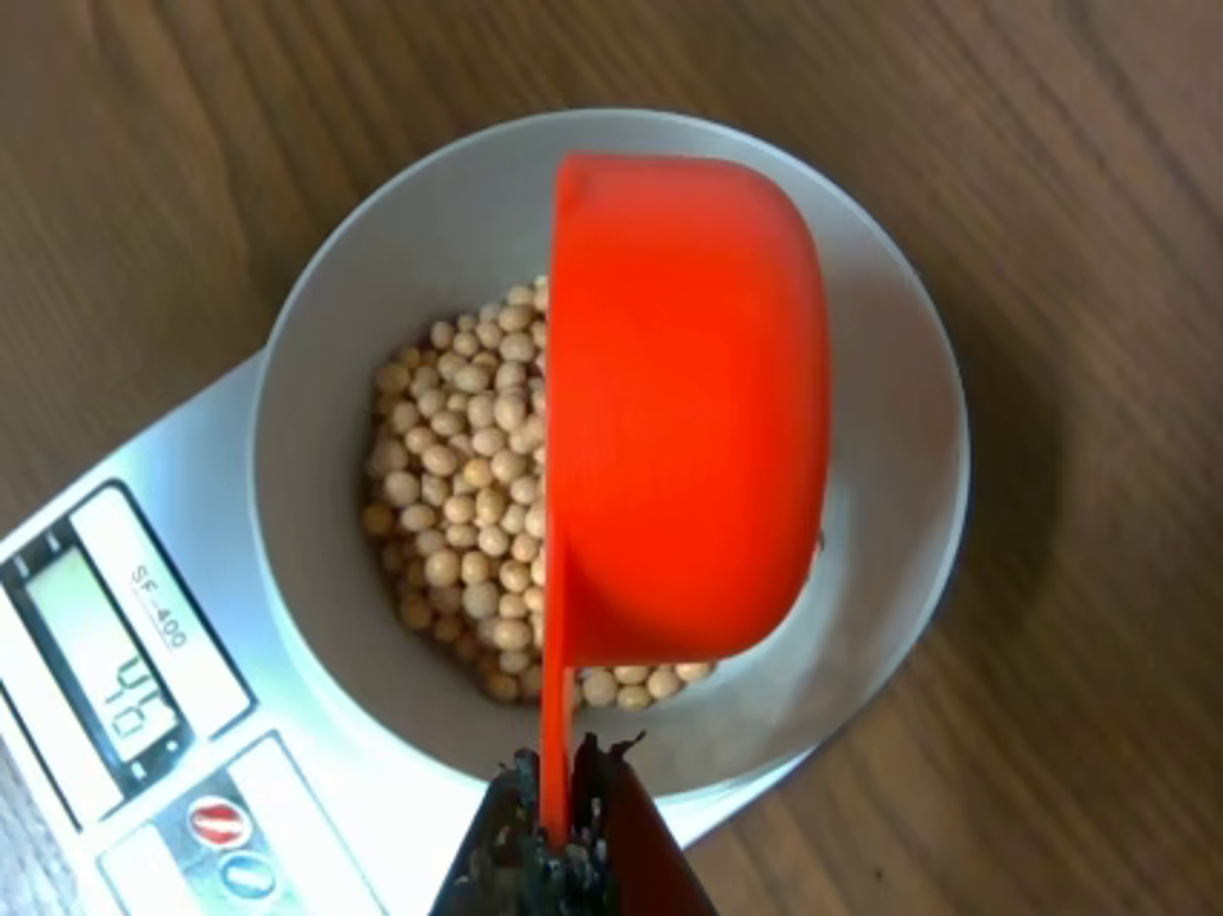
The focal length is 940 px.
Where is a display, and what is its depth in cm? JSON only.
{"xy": [116, 676], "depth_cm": 22.3}
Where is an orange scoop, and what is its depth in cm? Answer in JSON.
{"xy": [690, 383], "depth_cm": 9.2}
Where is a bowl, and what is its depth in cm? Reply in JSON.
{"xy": [440, 242], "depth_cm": 17.9}
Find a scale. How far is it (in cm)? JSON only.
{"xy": [262, 831], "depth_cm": 21.3}
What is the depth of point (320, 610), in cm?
16.2
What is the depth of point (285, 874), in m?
0.211
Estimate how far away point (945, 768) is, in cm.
22.1
